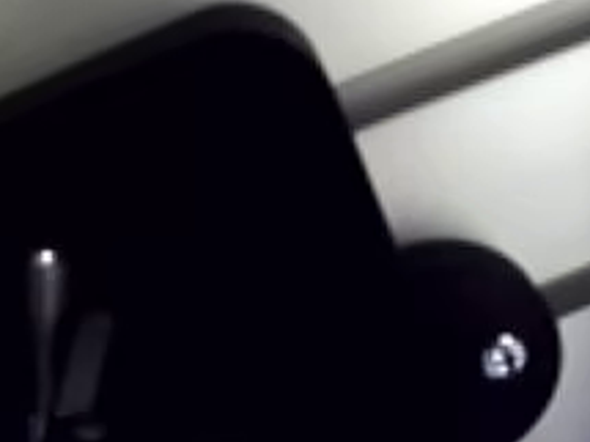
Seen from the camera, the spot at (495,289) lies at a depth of 18.1 centimeters.
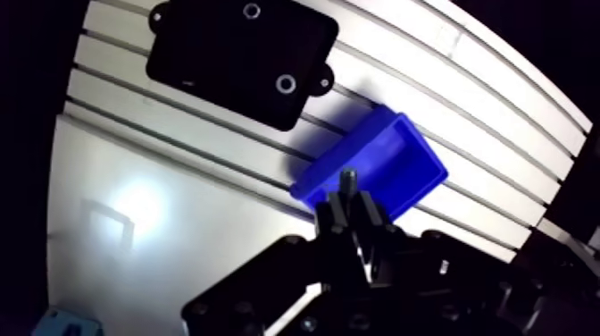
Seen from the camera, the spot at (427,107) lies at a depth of 42.0 centimeters.
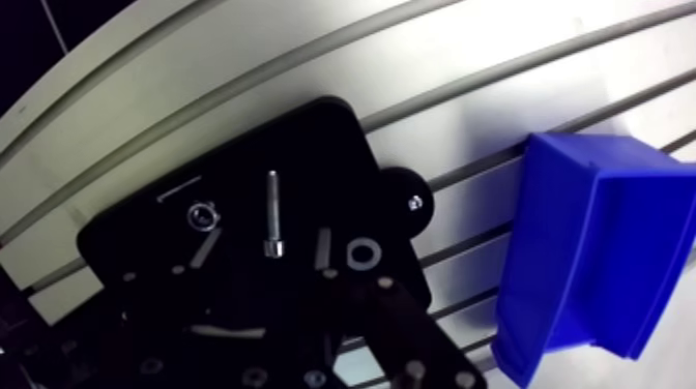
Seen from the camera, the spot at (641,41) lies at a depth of 19.1 centimeters.
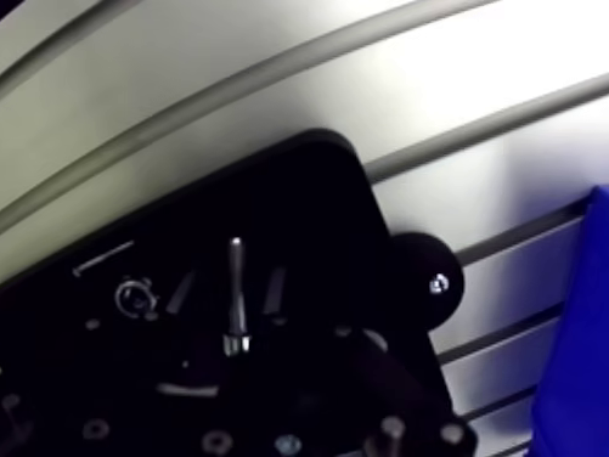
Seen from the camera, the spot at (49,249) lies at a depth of 18.7 centimeters.
